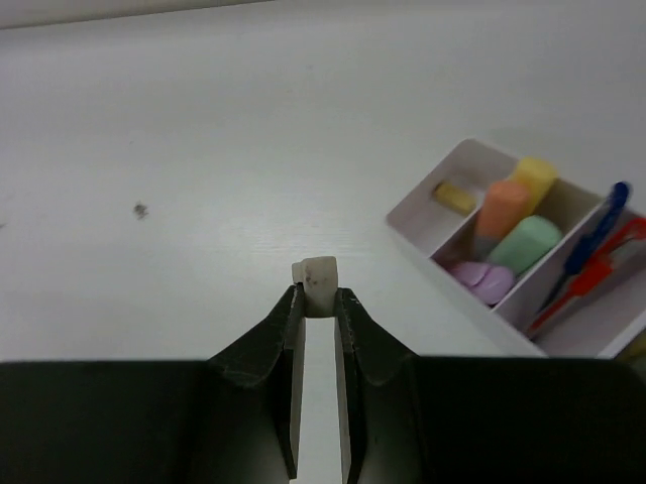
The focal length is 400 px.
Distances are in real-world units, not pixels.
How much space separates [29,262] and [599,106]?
609mm

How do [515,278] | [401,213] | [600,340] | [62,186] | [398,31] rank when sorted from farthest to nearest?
[62,186] → [398,31] → [401,213] → [515,278] → [600,340]

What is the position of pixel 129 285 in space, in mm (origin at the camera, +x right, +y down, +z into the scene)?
(-200, 48, 417)

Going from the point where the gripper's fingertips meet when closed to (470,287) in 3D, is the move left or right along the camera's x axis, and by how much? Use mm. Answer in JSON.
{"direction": "right", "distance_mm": 91}

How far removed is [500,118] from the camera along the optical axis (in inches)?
14.33

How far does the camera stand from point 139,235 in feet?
1.406

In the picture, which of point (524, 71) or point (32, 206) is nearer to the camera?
point (524, 71)

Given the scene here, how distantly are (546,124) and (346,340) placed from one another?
350 millimetres

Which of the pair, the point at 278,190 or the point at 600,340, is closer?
the point at 600,340

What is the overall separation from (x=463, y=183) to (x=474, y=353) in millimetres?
144

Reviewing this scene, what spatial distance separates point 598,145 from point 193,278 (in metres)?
0.392

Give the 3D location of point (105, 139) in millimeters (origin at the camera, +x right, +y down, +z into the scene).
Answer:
(-255, -120, 470)

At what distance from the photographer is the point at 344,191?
384mm

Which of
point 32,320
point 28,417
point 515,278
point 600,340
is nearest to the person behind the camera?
point 28,417

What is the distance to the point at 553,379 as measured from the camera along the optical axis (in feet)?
0.106

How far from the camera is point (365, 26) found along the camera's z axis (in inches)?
16.49

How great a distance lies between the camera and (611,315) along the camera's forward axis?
0.216 meters

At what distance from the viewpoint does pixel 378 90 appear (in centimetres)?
40.0

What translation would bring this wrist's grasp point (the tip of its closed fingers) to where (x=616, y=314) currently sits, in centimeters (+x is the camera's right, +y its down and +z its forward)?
(16.0, 1.9, 6.3)

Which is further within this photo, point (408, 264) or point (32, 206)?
point (32, 206)

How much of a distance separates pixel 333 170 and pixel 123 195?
0.791ft

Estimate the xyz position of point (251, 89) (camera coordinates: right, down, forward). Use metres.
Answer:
(-0.074, -0.166, 0.436)

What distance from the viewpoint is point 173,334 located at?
39.4 cm

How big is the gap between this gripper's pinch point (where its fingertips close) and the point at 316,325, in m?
0.221

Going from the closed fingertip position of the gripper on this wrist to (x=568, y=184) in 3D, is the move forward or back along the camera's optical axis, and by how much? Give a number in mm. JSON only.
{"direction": "forward", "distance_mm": 93}

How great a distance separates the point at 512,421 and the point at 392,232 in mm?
268

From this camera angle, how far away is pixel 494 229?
0.258 meters
